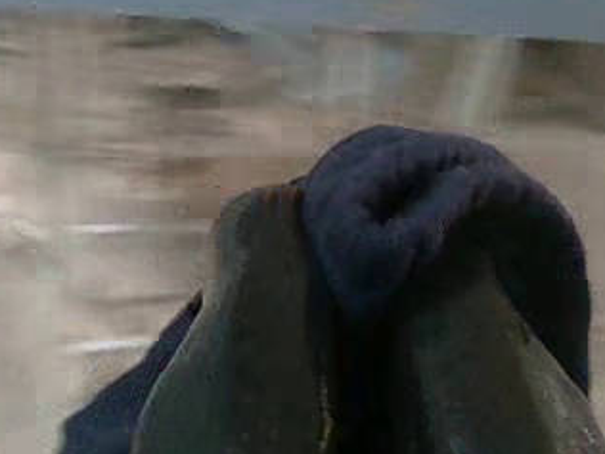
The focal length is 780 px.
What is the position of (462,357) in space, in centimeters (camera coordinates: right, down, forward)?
(1.3, 1.0, 6.4)

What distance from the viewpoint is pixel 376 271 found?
6.8cm

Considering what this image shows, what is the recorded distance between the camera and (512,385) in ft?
0.205

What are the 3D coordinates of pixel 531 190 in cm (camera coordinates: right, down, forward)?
(2.3, -0.4, 7.7)

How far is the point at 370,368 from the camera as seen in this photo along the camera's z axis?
72mm

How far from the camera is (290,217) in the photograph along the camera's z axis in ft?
0.255

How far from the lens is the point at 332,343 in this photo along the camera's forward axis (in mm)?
68

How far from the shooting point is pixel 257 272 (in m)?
0.071

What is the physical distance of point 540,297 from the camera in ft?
0.274

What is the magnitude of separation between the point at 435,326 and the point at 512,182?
0.061 feet

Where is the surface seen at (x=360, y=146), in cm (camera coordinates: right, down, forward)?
(0.6, -0.8, 8.0)

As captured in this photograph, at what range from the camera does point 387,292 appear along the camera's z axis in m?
0.069

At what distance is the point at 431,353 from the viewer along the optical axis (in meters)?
0.064
